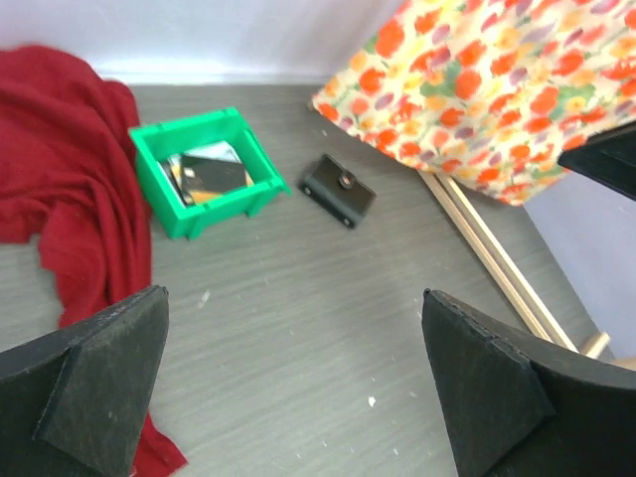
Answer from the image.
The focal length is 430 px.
Guess how far point (x=597, y=344) is from the lens. Measure in cm. Digits only.
73.3
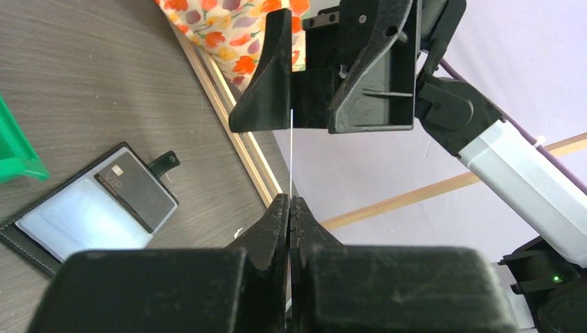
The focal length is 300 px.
Guess how far point (x=365, y=317) is from the lens. Measure in cm. Digits only.
3.0
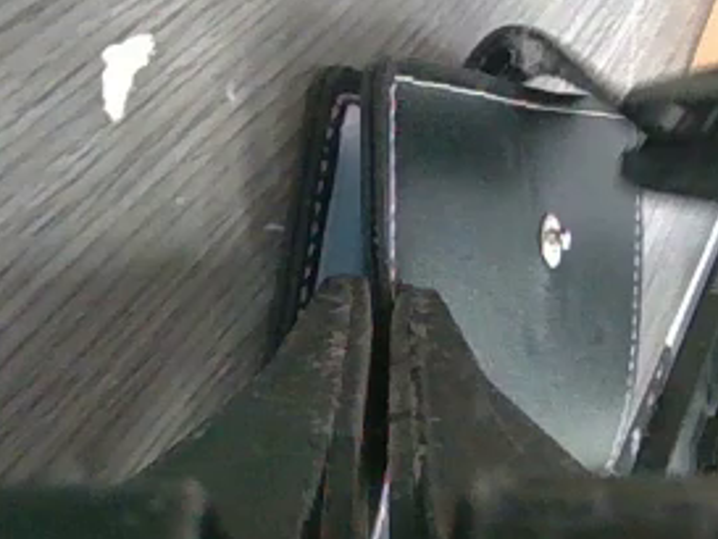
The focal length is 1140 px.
Guess how far point (x=132, y=61) is from the lens. Measure in cm. Digits only.
12.5
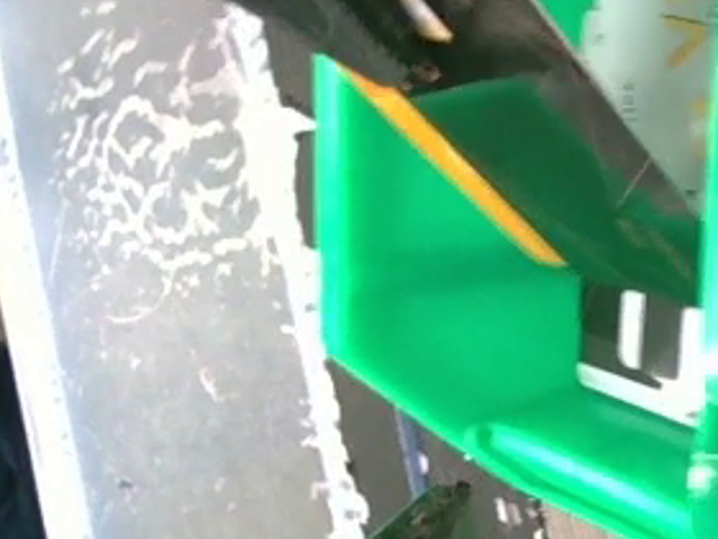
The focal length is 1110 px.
Guess how far point (x=147, y=296) is from the lens. Measure in cm. Digits only.
56.9
